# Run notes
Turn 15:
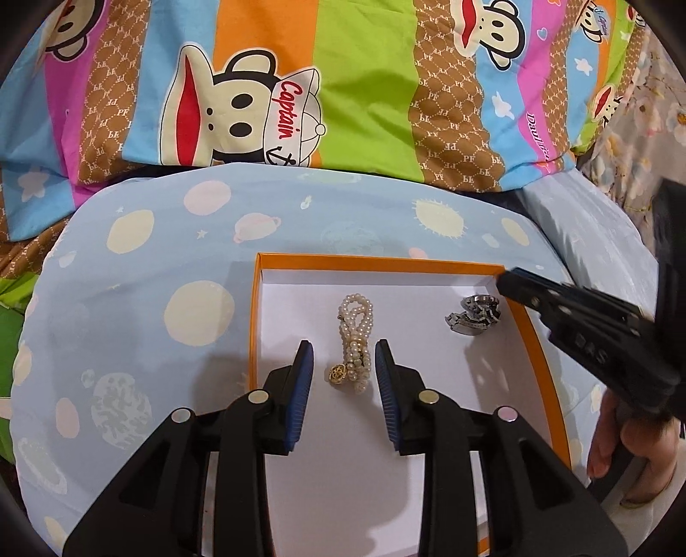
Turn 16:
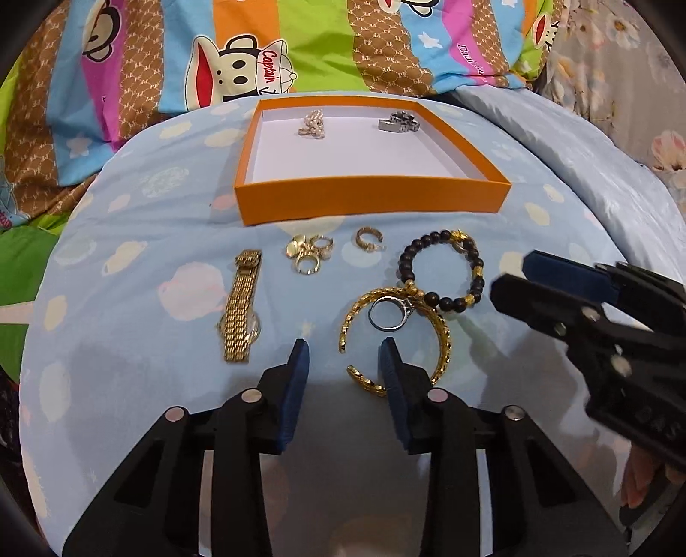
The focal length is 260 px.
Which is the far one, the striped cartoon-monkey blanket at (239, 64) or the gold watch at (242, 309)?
The striped cartoon-monkey blanket is the farther one.
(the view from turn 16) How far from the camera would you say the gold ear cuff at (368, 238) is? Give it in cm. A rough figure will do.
17 centimeters.
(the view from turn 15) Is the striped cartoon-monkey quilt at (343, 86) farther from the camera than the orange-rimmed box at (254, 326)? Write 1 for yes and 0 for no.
1
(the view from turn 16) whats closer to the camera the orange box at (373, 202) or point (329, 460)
Going with point (329, 460).
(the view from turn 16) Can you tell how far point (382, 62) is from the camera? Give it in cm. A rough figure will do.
40 centimeters.
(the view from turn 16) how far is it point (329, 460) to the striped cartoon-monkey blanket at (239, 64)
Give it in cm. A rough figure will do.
It's about 55 centimeters.
